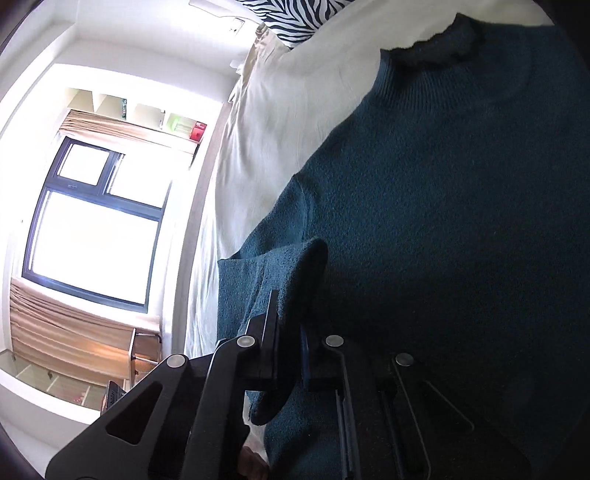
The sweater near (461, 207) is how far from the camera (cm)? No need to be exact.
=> About 11 cm
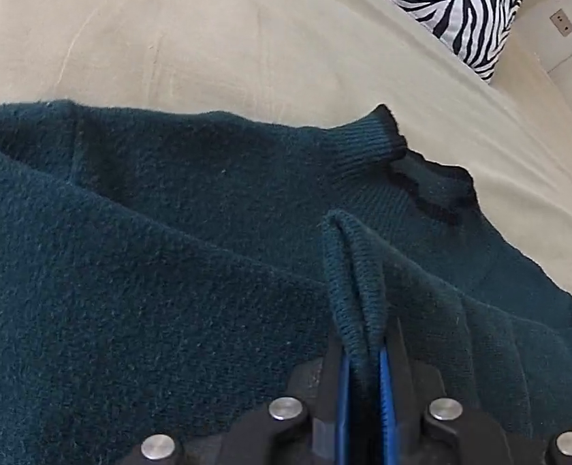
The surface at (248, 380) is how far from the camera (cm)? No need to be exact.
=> About 13 cm
